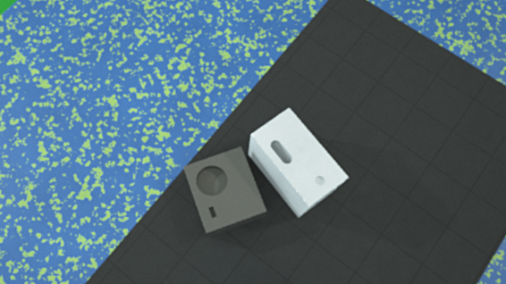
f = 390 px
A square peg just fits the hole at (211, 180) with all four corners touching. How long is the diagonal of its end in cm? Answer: 3.2
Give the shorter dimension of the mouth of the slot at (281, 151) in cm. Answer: 1.0
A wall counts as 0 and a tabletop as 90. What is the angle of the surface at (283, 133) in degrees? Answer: 90
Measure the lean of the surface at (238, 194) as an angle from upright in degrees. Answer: 90
